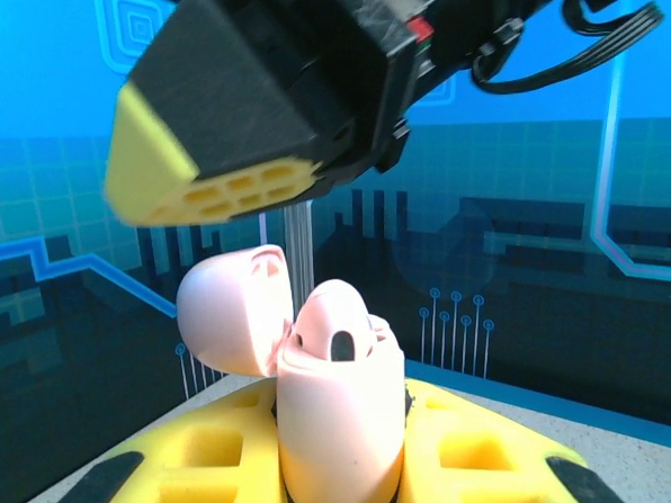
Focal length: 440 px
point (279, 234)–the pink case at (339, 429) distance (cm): 78.3
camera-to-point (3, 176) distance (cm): 45.1
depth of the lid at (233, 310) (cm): 6.7
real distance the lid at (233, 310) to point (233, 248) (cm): 68.8
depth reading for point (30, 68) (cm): 46.1
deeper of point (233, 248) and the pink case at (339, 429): point (233, 248)
